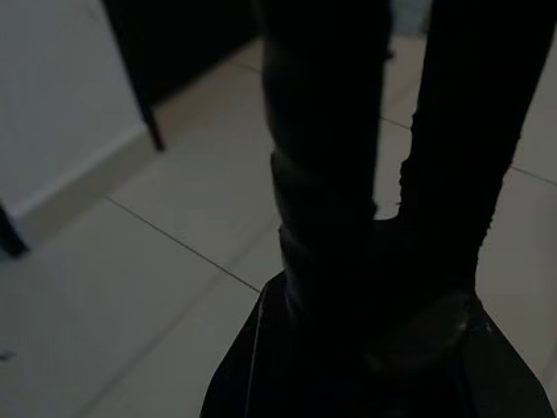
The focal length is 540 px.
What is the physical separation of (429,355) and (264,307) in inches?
1.16

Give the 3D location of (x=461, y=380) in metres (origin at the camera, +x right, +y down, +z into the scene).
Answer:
(0.024, 0.023, 0.071)

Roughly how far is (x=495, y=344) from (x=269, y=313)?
34 mm

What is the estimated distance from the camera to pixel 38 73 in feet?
3.050

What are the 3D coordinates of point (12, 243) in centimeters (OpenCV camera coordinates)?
(-49.3, 6.2, 103.3)

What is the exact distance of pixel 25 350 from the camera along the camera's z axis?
3.057 ft

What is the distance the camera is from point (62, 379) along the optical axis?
896mm

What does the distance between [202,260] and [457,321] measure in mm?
965

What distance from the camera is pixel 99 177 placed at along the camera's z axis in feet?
3.650

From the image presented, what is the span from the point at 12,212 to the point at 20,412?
13.63 inches

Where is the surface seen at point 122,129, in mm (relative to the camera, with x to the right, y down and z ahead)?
(-318, -163, 1113)

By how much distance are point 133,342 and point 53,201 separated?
12.98 inches

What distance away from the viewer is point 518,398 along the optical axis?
0.224 feet

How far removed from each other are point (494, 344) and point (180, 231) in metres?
1.017

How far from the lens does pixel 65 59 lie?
953mm

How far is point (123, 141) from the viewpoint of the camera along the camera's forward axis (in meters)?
1.126

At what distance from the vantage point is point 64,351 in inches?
36.39

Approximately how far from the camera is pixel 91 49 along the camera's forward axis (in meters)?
0.979
